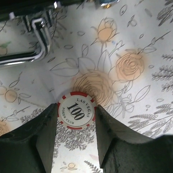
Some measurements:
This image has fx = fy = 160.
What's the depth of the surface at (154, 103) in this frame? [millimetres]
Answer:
160 millimetres
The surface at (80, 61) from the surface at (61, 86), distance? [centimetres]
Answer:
2.9 centimetres
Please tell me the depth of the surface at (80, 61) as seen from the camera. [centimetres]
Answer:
14.0 centimetres
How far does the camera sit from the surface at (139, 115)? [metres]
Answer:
0.163 metres
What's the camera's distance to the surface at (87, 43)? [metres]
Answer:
0.136 metres
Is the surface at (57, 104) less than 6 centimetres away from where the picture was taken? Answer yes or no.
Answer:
no
